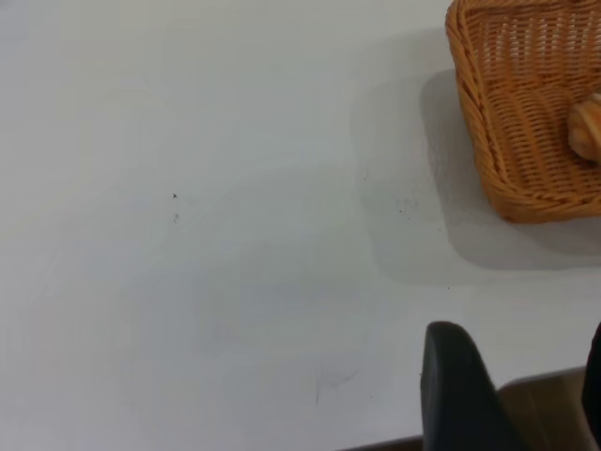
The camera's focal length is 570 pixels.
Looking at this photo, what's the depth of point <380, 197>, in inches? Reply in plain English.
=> Point <380, 197> sits about 19 inches away.
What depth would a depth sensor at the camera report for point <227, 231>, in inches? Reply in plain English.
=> Roughly 19 inches from the viewpoint.
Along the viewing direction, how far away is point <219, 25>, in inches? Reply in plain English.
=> About 23 inches from the camera.
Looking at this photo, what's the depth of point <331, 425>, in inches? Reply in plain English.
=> 16 inches, roughly.
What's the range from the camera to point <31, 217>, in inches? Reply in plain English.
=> It's roughly 20 inches from the lens.
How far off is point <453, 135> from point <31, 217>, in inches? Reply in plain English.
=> It's about 15 inches.
